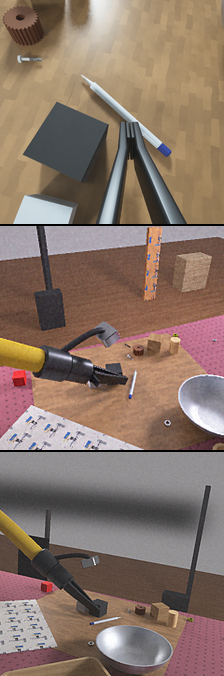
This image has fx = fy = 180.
### Roughly how much farther back than the block near (68,142) is the gear near (24,27)?
Seen from the camera, the gear near (24,27) lies further off than the block near (68,142) by about 2.3 inches.

### In this picture, how far from the camera is the pen near (128,117)?
The range from the camera to the pen near (128,117) is 6.2 inches.

### Ranking the bolt near (22,58) and the spot at pixel (19,158) by distance from the camera, which comes out farther?
Seen from the camera, of the bolt near (22,58) and the spot at pixel (19,158) the further one is the bolt near (22,58).

